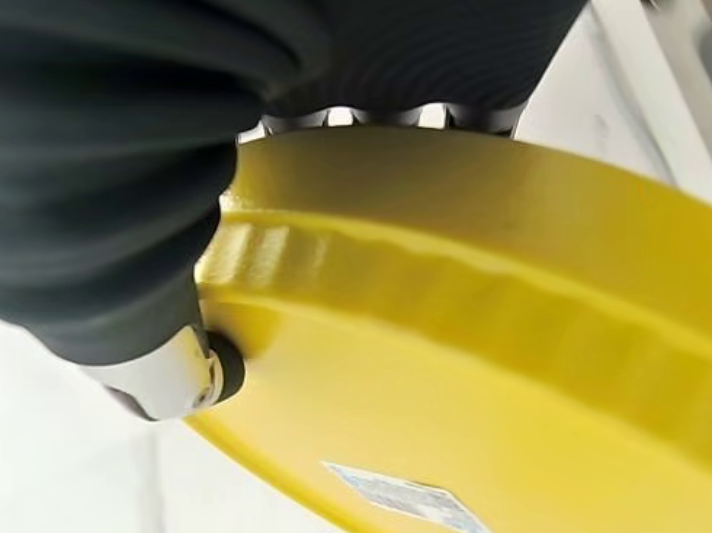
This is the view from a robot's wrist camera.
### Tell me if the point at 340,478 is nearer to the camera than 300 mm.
Yes.

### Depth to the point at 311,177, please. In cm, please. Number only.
8.8

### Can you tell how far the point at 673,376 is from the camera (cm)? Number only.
6.1

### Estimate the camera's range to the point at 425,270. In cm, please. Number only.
7.3

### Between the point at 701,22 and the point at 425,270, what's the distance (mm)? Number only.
367

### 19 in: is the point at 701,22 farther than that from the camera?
No.

